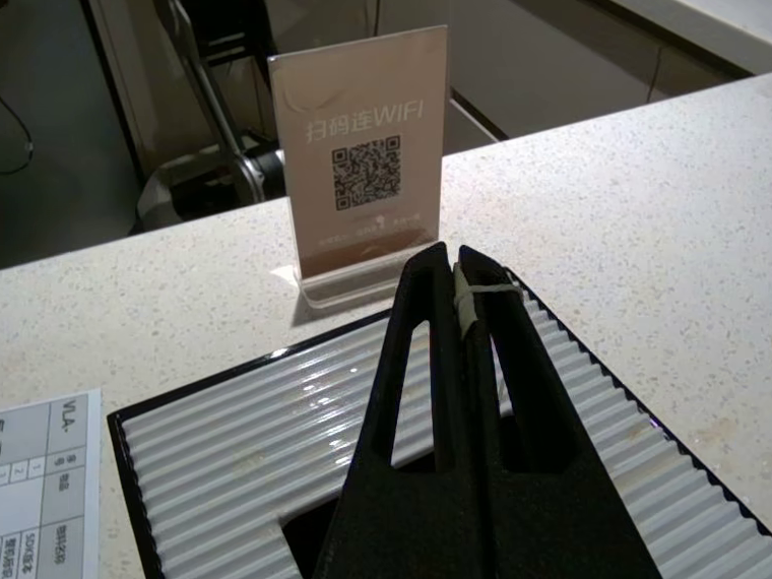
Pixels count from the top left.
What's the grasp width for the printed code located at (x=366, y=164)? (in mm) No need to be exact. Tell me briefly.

Maybe 43 mm.

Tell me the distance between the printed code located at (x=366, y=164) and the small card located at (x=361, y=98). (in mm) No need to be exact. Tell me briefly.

I'd say 42 mm.

